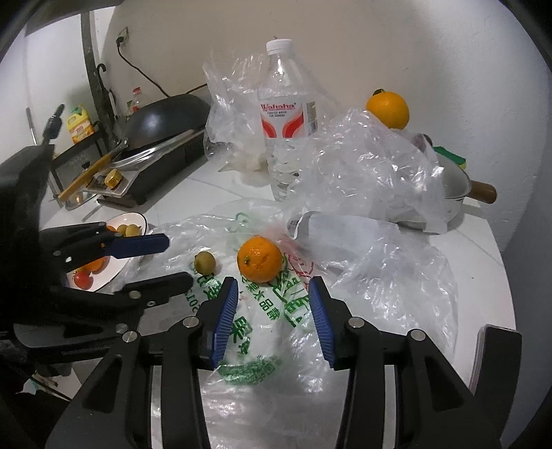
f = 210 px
Input: which one is shorter in length in real life, the small yellow-green fruit at (204, 263) or the orange mandarin at (259, 254)?
Output: small yellow-green fruit
Input: Horizontal direction for moving the orange mandarin at (259, 254) to the black wok at (162, 121)? (left/right)
Output: left
Input: the move from the black wok at (162, 121) to the small yellow-green fruit at (204, 263) in camera left/right, up/down, forward/back? Answer in m. Use signs: + is right and down and forward.
Output: (0.197, 0.296, -0.206)
